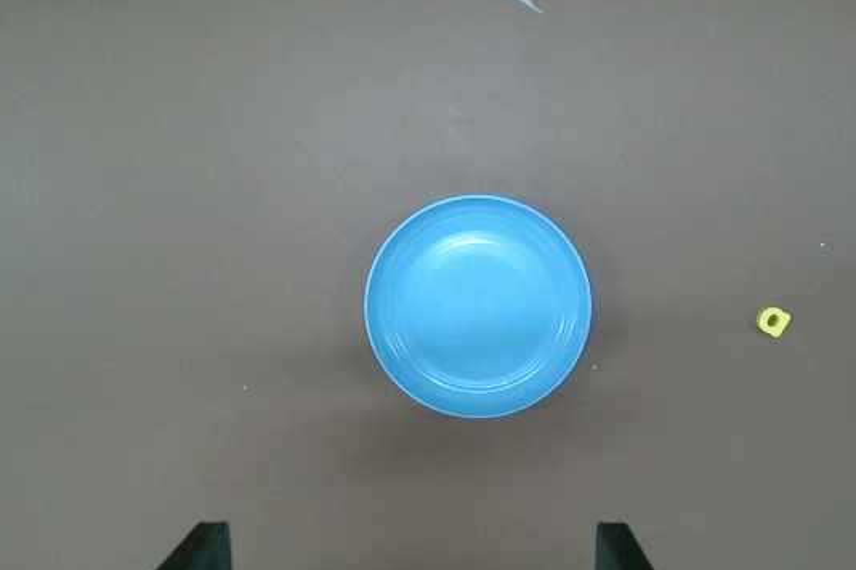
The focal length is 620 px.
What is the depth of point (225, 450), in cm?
59.1
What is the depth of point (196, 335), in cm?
57.6
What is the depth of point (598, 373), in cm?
57.4
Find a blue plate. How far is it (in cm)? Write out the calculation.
Location: (476, 306)
Endpoints: (364, 307), (592, 307)
Size in the image = 592 − 364 = 228 px
True size ≈ 20.0 cm
Distance from the camera = focal length × true size ÷ size in the image = 620 × 20.0 ÷ 228 = 54.4 cm
